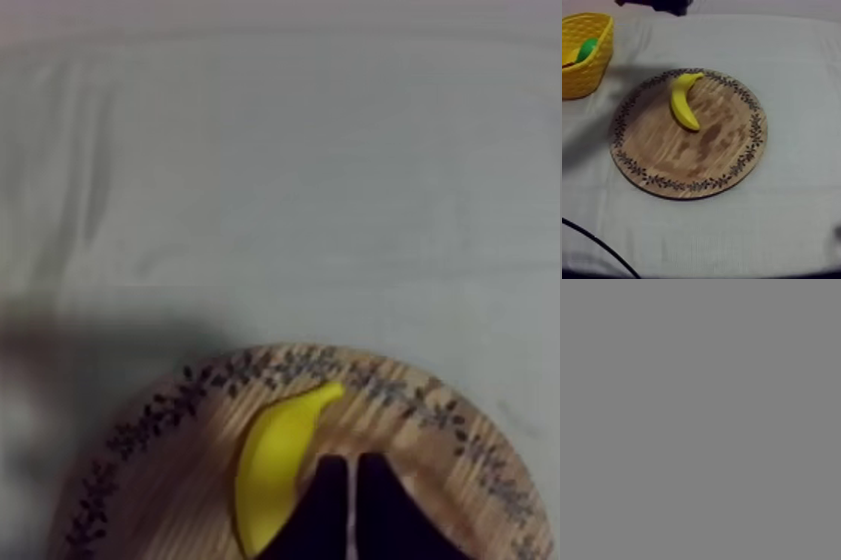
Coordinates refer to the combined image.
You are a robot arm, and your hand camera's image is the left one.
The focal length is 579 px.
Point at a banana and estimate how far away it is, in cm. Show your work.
Location: (277, 462)
Edge pixels: (240, 448), (300, 473)
Apparent size = √((300 − 240)² + (473 − 448)²) = 65 px
Physical size ≈ 4.2 cm
Distance from the camera = focal length × physical size / apparent size = 579 × 4.2 / 65 = 37.4 cm
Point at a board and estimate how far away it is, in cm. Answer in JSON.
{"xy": [160, 484], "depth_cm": 34.9}
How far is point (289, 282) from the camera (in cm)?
41.2
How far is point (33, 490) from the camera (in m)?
0.33
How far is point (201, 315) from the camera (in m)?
0.39
